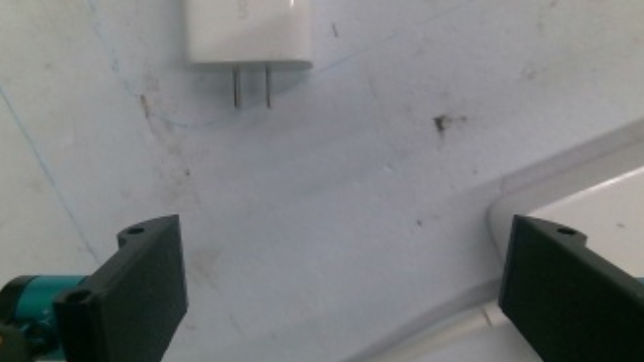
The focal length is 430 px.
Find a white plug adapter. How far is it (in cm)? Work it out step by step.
Pixel: (251, 30)
Opposite edges: (188, 54), (310, 54)
Size in pixels = 310 - 188 = 122 px
Actual size ≈ 4.4 cm
Distance from the camera = focal length × actual size / size in pixels = 430 × 4.4 / 122 = 15.5 cm
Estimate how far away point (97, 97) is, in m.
0.184
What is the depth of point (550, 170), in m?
0.180
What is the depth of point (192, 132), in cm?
18.6
